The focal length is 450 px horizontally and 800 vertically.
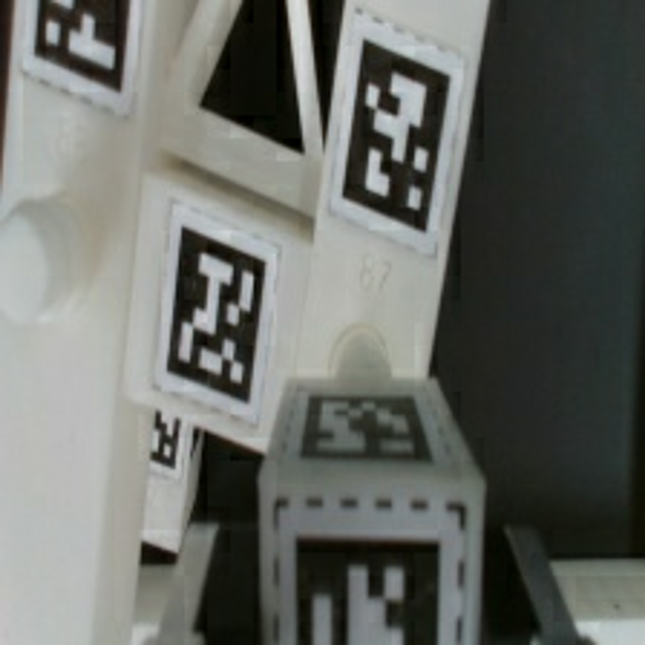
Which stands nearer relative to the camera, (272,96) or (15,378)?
(15,378)

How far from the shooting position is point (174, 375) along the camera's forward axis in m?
0.113

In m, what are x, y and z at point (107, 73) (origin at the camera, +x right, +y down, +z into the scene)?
(-0.051, -0.032, 0.106)

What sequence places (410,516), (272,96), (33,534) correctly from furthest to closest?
(272,96) > (33,534) > (410,516)

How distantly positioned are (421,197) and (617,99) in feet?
0.458

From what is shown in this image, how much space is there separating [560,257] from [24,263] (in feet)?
0.649

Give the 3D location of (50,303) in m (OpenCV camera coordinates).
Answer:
(-0.059, -0.002, 0.098)

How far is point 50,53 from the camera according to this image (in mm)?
106

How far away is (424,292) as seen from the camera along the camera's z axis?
110 millimetres

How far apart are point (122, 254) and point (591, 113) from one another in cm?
18.9

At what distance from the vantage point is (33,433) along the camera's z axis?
0.372 ft

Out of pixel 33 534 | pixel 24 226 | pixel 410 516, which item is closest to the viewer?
pixel 410 516

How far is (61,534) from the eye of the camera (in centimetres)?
11.6

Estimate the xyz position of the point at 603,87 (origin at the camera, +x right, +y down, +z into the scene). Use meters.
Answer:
(0.118, -0.055, 0.195)

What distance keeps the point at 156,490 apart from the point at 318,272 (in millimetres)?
118

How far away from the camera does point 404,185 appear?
4.24 inches

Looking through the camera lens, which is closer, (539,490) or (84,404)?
(84,404)

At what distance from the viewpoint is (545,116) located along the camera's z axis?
19.7cm

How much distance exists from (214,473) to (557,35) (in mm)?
185

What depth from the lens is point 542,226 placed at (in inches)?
7.91

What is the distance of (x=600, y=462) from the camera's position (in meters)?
0.211
